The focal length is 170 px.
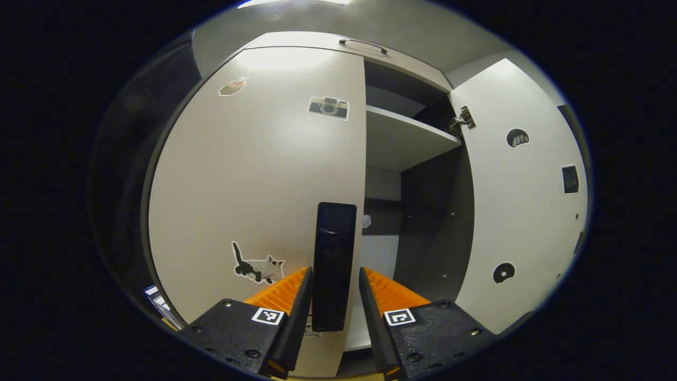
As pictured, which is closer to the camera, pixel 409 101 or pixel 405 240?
pixel 409 101

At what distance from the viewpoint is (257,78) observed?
16.8 centimetres

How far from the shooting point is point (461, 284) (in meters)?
0.221

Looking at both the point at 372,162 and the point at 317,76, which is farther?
the point at 372,162

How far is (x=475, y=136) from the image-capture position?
0.758 feet

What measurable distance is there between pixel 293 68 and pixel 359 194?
0.236m

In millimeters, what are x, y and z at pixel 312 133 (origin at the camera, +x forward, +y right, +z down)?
(173, -28, -73)

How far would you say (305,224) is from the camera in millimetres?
155

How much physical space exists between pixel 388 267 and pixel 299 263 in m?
0.454

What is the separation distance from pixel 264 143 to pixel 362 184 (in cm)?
11.5

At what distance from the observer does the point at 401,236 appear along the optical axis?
503mm

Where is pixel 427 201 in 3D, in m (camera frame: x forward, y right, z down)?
(0.406, 0.236, 0.026)

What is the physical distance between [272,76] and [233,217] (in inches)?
8.57

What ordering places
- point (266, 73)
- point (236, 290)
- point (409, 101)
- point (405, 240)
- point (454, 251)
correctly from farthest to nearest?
1. point (405, 240)
2. point (409, 101)
3. point (454, 251)
4. point (266, 73)
5. point (236, 290)

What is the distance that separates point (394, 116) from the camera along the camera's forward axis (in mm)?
252

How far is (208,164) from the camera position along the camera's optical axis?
0.455ft

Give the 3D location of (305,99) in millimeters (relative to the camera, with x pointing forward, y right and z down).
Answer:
(179, -41, -132)

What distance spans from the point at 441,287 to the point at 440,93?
534 mm

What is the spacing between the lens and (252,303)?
0.075 m

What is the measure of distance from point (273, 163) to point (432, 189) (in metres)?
0.386

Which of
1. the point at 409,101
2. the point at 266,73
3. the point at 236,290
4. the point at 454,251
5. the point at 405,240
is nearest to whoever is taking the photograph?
the point at 236,290

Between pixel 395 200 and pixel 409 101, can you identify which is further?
pixel 395 200

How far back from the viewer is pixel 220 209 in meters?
0.136
